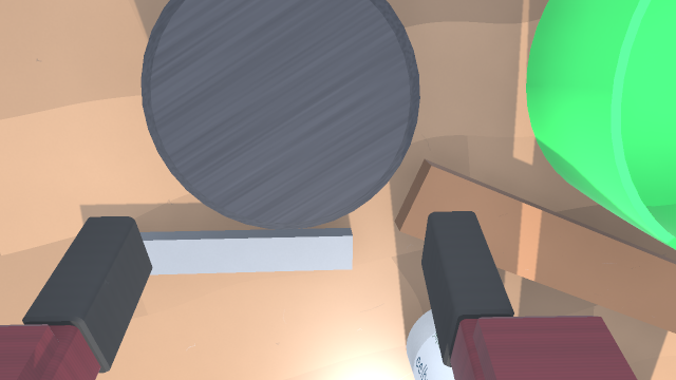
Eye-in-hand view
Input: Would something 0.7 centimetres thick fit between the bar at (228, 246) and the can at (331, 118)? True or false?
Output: True
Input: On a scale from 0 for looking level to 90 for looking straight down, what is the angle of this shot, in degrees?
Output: 72
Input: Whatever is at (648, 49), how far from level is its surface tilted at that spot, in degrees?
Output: 0
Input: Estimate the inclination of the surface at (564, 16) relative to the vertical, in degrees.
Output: 3
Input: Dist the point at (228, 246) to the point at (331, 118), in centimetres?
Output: 7.1
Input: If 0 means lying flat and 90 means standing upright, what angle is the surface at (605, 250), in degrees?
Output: 0
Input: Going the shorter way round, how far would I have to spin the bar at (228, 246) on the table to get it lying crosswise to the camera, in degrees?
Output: 0
